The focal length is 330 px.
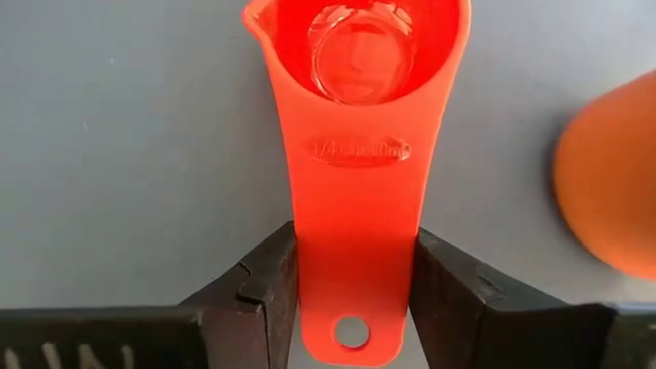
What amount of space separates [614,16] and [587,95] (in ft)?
0.16

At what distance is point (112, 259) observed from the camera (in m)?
0.10

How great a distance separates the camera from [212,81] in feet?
0.38

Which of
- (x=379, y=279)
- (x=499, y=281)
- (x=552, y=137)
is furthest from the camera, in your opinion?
(x=552, y=137)

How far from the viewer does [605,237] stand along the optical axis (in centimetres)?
11.6

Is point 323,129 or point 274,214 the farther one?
point 274,214

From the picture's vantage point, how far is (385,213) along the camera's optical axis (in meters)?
0.09

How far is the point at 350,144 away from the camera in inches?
3.31

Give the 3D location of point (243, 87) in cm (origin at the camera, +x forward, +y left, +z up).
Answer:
(11.7, 2.9, 3.5)

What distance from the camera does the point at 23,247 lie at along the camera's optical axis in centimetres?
9.4

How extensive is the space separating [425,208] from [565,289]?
6.6cm

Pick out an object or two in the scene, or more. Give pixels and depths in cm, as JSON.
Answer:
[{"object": "red cup", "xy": [359, 123], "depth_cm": 8.3}]

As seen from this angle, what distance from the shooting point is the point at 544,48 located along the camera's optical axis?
0.492 ft

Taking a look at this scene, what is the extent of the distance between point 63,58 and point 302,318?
0.364 feet

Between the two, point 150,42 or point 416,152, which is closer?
point 416,152

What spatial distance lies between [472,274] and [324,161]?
0.04 meters

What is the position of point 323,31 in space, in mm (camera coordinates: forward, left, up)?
(97, 1, 45)

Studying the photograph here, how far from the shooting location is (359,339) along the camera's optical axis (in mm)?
109
